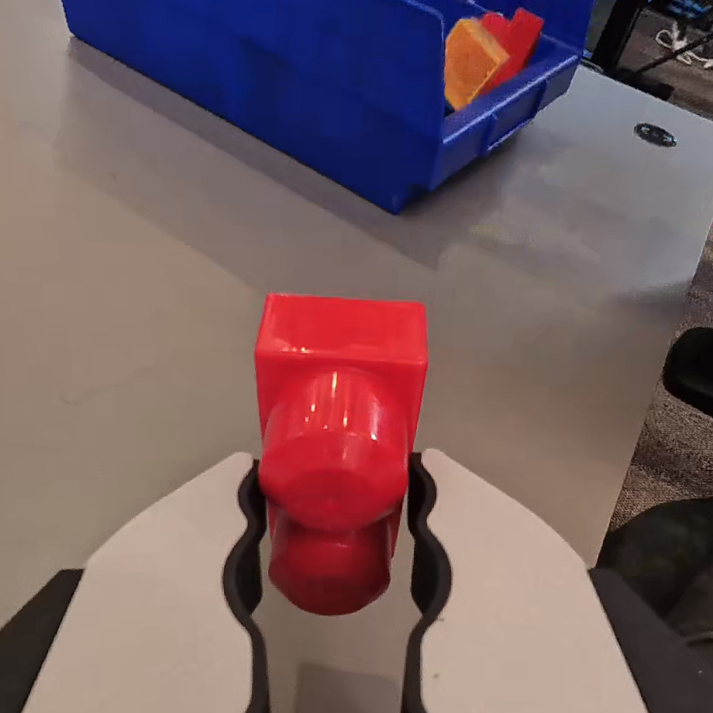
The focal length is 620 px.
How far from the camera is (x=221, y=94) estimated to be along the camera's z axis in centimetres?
42.4

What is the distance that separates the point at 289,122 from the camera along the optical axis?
40.5cm

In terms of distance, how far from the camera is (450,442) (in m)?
0.273

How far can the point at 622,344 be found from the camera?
0.349 meters

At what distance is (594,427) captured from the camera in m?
0.298

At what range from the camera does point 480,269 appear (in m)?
0.373

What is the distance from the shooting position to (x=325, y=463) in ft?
0.334

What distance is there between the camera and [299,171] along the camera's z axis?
1.344 feet

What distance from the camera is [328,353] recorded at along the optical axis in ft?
0.378
